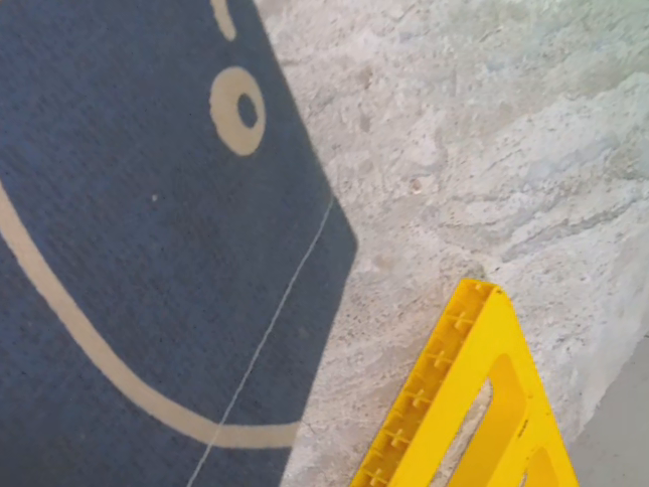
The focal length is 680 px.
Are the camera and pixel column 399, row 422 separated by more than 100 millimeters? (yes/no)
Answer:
Yes.
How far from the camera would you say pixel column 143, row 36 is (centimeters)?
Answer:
17.5 centimeters.
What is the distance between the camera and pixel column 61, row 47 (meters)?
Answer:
0.154 meters.
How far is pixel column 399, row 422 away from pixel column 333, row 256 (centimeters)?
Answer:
7.3 centimeters.
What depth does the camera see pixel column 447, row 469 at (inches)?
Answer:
12.0 inches.
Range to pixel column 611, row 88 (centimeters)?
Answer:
33.8 centimeters.
